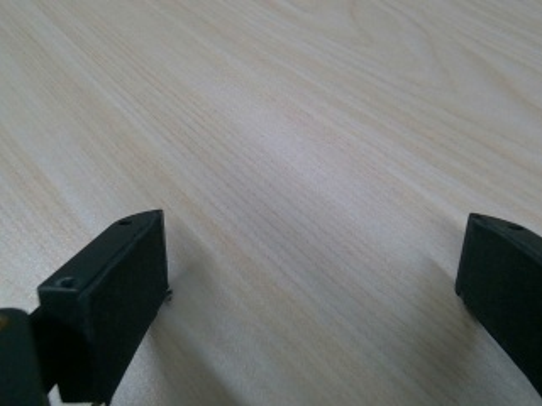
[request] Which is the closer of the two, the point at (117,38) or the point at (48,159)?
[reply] The point at (48,159).
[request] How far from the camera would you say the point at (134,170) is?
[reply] Approx. 12.0 cm.
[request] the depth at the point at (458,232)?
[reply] Approx. 10.7 cm.
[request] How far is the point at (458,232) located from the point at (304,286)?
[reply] Approx. 4.9 cm.
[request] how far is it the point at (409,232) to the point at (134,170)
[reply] Approx. 8.8 cm.
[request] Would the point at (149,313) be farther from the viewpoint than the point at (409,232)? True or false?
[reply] False.
